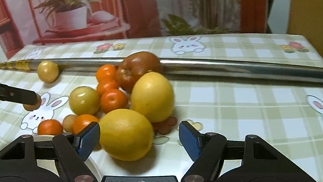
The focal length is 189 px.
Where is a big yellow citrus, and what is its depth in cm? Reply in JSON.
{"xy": [126, 134], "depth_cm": 18.0}
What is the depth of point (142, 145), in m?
0.182
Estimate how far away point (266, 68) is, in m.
0.244
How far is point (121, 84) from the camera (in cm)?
26.7
